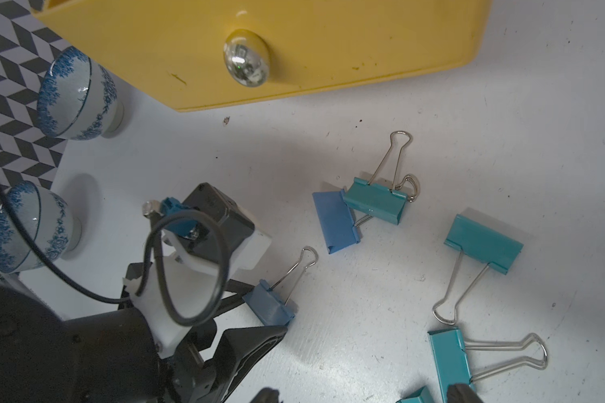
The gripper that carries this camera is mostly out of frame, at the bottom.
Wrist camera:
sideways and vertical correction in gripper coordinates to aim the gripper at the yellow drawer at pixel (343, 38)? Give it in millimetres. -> Left by 3 mm, then up by 109 mm.
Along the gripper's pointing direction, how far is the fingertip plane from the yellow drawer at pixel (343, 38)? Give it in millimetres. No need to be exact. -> 87 mm.
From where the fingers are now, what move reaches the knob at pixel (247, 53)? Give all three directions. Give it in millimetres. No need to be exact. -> Left by 48 mm, then up by 103 mm, then forward by 85 mm.
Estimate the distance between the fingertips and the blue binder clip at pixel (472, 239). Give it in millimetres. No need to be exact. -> 155 mm.
